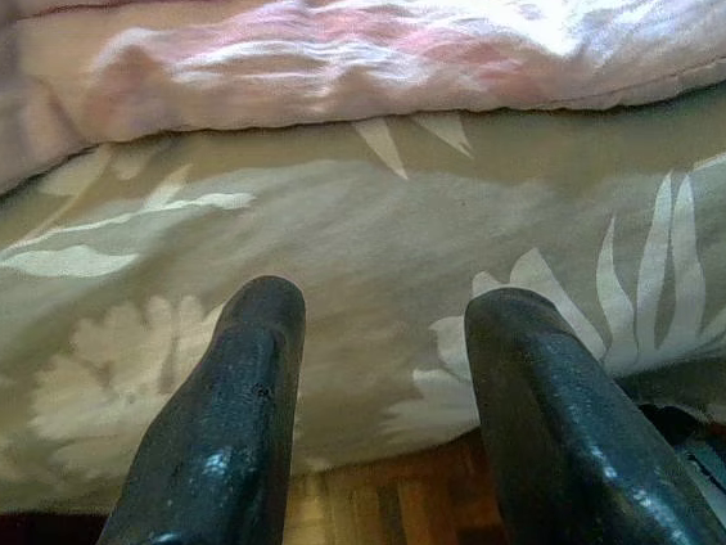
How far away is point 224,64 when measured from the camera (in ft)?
0.54

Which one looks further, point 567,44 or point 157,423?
point 567,44

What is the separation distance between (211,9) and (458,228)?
10.8cm

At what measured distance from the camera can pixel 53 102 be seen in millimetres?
173

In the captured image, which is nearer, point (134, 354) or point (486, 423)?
point (486, 423)

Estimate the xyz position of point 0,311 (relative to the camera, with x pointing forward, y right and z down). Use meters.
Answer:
(0.178, -0.130, 0.014)

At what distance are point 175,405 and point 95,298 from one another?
0.14m

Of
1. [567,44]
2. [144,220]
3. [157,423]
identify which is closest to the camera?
[157,423]

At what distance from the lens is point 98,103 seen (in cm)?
17.1

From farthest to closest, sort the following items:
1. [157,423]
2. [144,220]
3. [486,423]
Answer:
[144,220] > [486,423] > [157,423]

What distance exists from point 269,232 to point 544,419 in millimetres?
127

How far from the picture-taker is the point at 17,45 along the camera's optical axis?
0.544 ft

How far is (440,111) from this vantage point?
170 millimetres

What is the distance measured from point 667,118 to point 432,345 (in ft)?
0.35

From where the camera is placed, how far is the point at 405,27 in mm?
162

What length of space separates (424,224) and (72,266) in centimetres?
12.4

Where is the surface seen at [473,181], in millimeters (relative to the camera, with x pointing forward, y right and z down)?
(171, 36, -30)

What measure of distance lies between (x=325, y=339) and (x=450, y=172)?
0.235 feet

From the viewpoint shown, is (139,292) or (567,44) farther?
(139,292)

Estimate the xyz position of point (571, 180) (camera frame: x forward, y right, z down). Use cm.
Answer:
(16.9, 6.8, -3.0)

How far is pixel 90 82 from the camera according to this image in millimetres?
168

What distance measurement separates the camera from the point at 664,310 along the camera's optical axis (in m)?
0.18

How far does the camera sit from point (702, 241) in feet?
0.56
